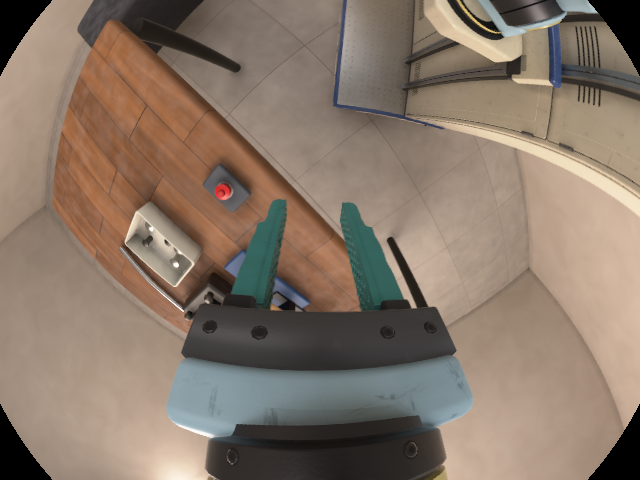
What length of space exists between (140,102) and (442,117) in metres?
0.827

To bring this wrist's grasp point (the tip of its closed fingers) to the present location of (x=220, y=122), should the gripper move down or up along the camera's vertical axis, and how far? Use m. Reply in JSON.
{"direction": "up", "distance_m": 0.187}

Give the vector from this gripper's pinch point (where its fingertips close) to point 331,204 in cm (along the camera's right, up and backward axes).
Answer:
(7.4, 19.1, -112.7)

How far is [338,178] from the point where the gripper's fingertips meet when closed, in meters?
1.096

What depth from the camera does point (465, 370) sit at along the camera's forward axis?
5.235 feet

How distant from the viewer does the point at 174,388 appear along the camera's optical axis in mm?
36

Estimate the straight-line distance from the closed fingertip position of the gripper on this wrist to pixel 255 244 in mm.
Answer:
70

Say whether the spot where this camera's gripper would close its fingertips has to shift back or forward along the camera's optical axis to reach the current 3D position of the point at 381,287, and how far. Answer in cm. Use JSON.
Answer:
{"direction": "back", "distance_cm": 7.9}

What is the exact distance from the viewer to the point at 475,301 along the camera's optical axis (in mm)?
1905

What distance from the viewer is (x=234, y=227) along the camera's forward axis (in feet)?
1.408

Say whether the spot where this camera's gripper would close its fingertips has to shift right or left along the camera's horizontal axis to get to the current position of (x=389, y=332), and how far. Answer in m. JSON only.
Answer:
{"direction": "right", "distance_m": 0.025}

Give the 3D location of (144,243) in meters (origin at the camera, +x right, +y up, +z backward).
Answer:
(-0.421, -0.008, -0.401)

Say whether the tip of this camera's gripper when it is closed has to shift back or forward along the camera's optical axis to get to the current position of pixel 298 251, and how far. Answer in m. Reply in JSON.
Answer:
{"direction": "forward", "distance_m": 0.298}

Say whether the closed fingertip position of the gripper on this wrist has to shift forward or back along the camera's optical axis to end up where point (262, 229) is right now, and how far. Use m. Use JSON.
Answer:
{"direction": "back", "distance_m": 0.046}

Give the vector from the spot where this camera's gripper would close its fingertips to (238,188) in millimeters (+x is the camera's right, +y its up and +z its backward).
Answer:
(-143, 70, -199)

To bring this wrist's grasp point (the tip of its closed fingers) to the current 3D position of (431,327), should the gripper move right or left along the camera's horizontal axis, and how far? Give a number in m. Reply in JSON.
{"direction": "right", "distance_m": 0.040}

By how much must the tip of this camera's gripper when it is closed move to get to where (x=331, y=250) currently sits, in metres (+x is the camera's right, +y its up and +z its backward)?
(0.029, -0.046, -0.298)

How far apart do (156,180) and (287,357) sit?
489 mm

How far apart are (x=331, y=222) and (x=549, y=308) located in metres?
2.438

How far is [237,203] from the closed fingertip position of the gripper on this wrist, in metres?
0.266
